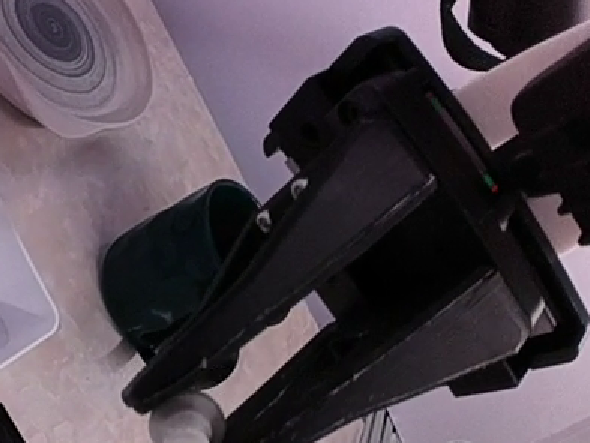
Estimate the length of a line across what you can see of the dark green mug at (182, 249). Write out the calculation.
True span ≈ 11.1 cm
Opposite edges: (111, 319), (245, 189)
Span in pixels = √((245 − 111)² + (319 − 189)²) = 187 px
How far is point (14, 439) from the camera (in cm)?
20.6
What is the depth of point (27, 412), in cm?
23.4
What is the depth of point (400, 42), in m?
0.121
